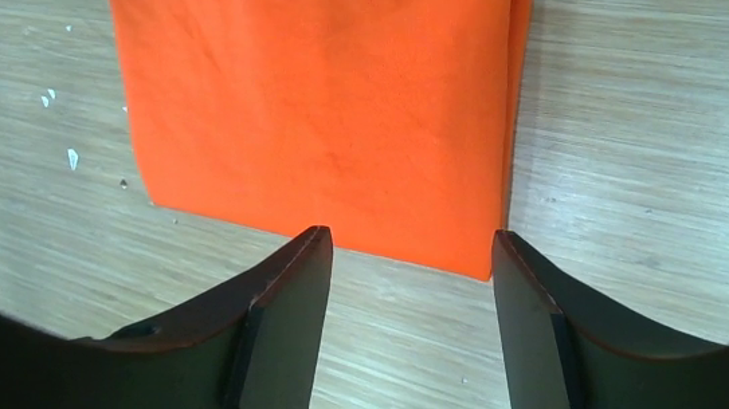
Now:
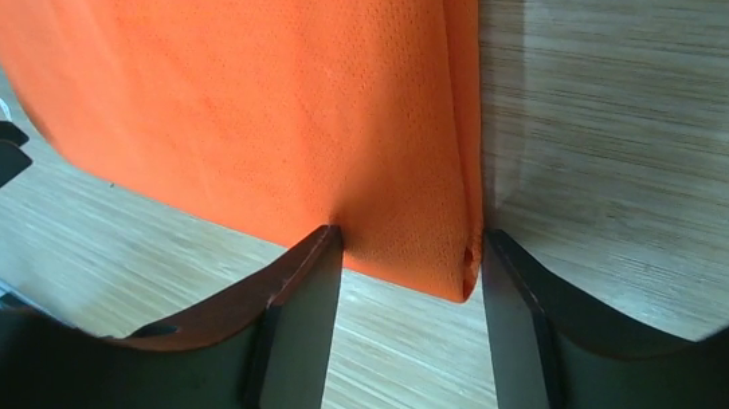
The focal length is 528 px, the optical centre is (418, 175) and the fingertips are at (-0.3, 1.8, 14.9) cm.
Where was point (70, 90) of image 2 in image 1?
[200, 144]
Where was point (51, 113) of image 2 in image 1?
[167, 160]
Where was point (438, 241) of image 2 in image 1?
[480, 239]
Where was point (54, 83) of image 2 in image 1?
[184, 139]
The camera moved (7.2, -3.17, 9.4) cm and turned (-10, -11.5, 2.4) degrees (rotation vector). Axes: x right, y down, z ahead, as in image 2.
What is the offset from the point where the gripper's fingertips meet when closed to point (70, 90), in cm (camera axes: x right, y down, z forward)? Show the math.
Same point in image 1: (200, 144)
Lens distortion: small
With the camera's turn undone = (200, 144) rotated by (10, 11.5, -2.4) degrees = (310, 61)
Shift in x = 310 - 70 = 240 px
Pixels from centre = 310 - 418 = -108 px
Depth = (focal length * move right - pixels from centre * move ahead) / shift = (528 * 7.2 - (-108) * 9.4) / 240 = (3801.6 - (-1015.2)) / 240 = 4816.8 / 240 = 20.1 cm
Right of the camera ~ -13.4 cm
Down from the camera ~ -3.3 cm
Offset = (right, down, depth) - fingertips = (-13.4, -3.3, 20.1) - (-0.3, 1.8, 14.9) = (-13.1, -5.1, 5.2) cm
Between the fingers? no
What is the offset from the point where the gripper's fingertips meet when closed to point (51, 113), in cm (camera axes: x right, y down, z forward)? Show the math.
Same point in image 1: (167, 160)
Lens distortion: small
With the camera's turn undone = (167, 160) rotated by (10, 11.5, -2.4) degrees = (282, 78)
Shift in x = 282 - 51 = 231 px
Pixels from centre = 282 - 418 = -136 px
Depth = (focal length * move right - pixels from centre * move ahead) / shift = (528 * 7.2 - (-136) * 9.4) / 231 = (3801.6 - (-1278.4)) / 231 = 5080 / 231 = 22.0 cm
Right of the camera ~ -15.5 cm
Down from the camera ~ -2.6 cm
Offset = (right, down, depth) - fingertips = (-15.5, -2.6, 22.0) - (-0.3, 1.8, 14.9) = (-15.2, -4.4, 7.1) cm
Between the fingers? no
